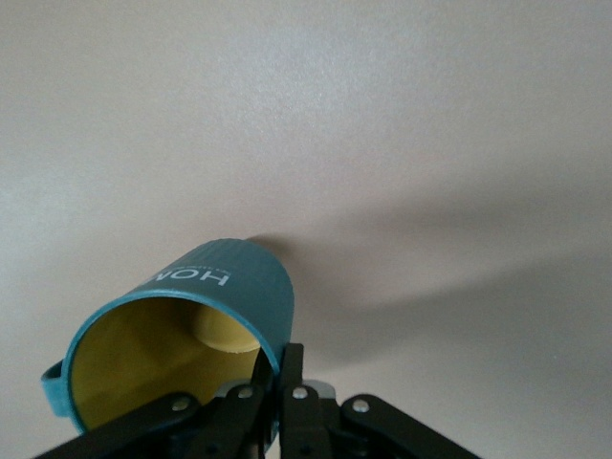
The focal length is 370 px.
What distance is the surface at (51, 445) from the camera at (centimeters)? A rough figure will do.
It's 35 cm away.

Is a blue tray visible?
No.

Guess how far the surface at (141, 156) is from the lens. Answer in centimeters. A rough figure will do.
The camera is 26 cm from the surface at (141, 156).

